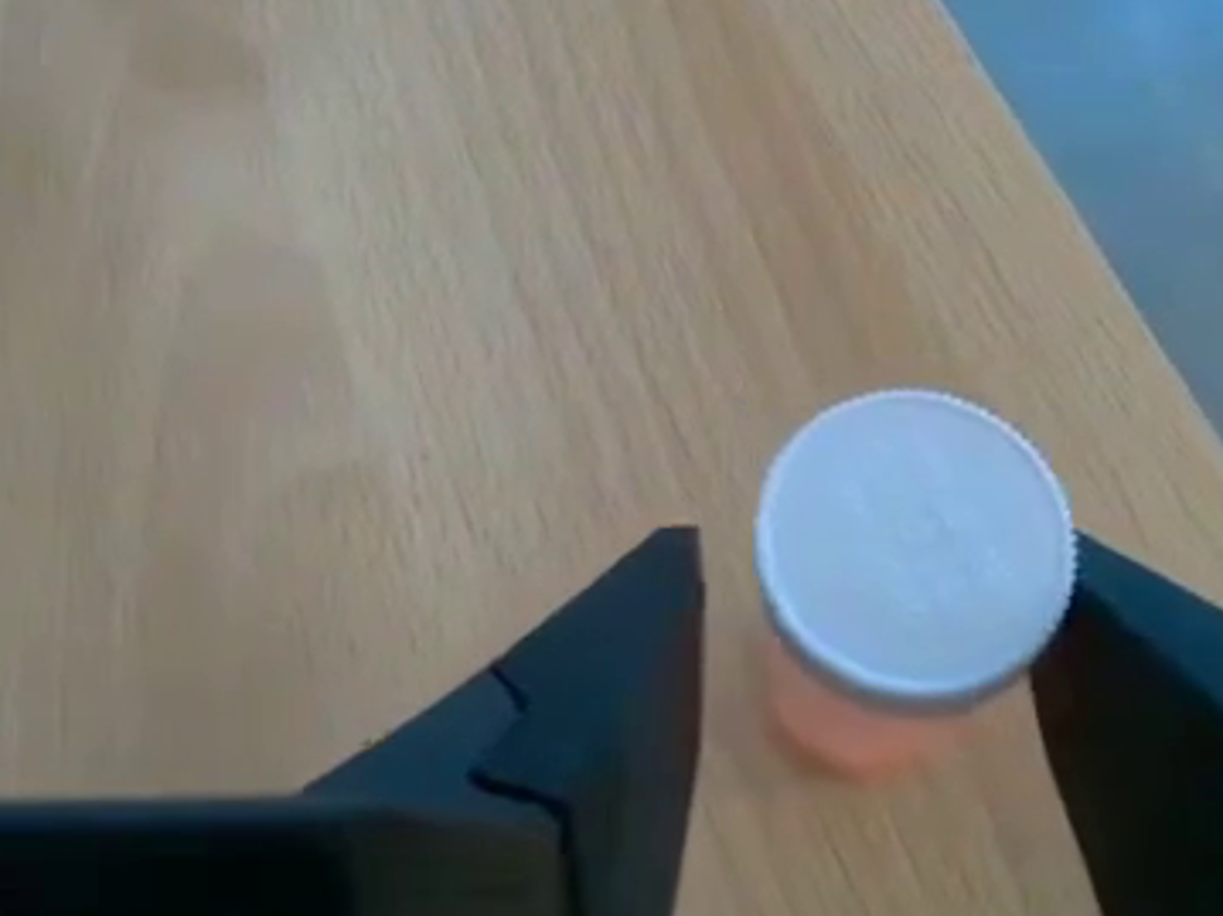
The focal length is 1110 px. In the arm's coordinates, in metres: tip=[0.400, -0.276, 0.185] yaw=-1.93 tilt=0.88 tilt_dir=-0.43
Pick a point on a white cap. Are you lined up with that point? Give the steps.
White cap: at (907, 573)
Spot straight below the gripper: (883, 569)
Offset right in the picture ≈ -0.002 m
Offset up in the picture ≈ -0.008 m
Picture right, in the arm's axes = (cos(yaw), sin(yaw)) = (cos(-1.93), sin(-1.93)) = (-0.352, -0.936)
Picture up, in the arm's axes = (-sin(yaw), cos(yaw)) = (0.936, -0.352)
Move = offset right × picture right + offset up × picture up = -0.002 × (-0.352, -0.936) + (-0.008) × (0.936, -0.352) = (-0.007, 0.005) m
Goal = tip + move = (0.400, -0.276) + (-0.007, 0.005) = (0.393, -0.271) m
Distance to move = √((-0.007)² + 0.005²) = 0.009 m
Lined up (within 0.02 m)? 0.009 < 0.02, so yes
